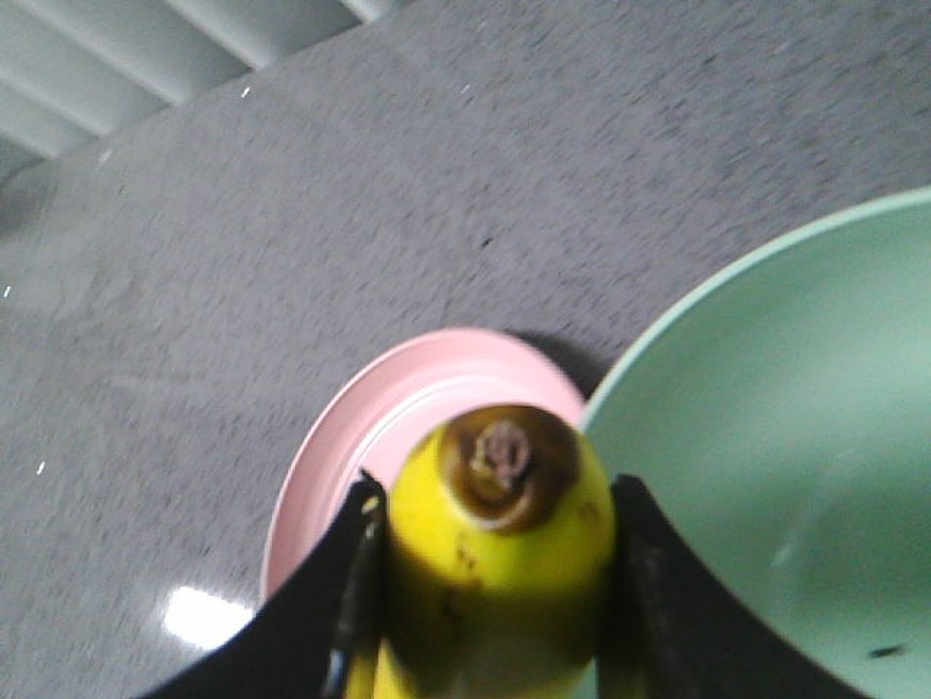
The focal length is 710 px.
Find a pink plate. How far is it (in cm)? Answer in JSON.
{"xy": [441, 374], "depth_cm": 35.6}
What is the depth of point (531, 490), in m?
0.086
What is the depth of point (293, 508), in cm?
37.3
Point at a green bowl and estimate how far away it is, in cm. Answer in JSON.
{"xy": [767, 411], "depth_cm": 22.1}
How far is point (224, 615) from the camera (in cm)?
40.8
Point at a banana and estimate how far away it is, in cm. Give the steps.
Position in the image: (502, 535)
Opposite edges: (388, 547), (610, 563)
Size in pixels = sqrt((610 - 388)^2 + (563 - 547)^2) = 223 px
Actual size: about 2.8 cm
Distance from the camera = focal length * actual size / size in pixels = 710 * 2.8 / 223 = 8.9 cm
